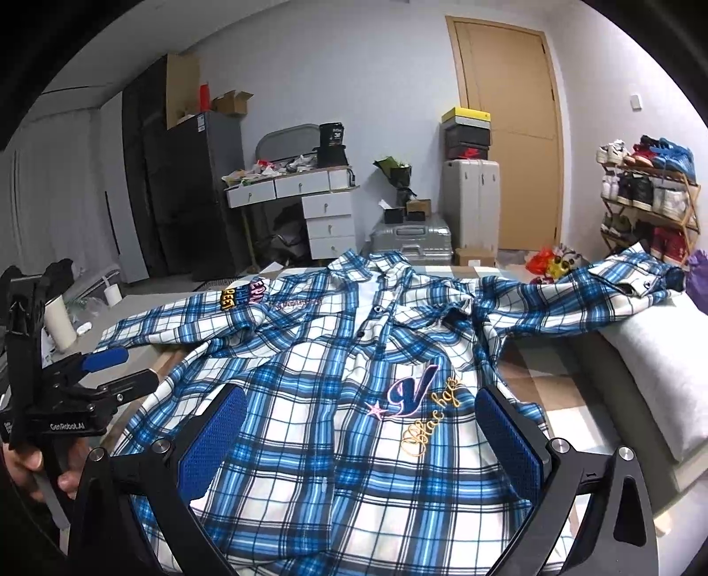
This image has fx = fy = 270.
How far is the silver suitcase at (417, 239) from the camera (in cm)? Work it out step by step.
Actual span ≈ 45.3 cm
Opposite edges: (371, 239), (451, 239)
Span in the image = 451 − 371 = 80 px
Depth = focal length × actual span ÷ span in the image = 270 × 45.3 ÷ 80 = 152.9 cm
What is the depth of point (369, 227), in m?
2.101
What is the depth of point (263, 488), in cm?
18.8
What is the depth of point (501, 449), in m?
0.079
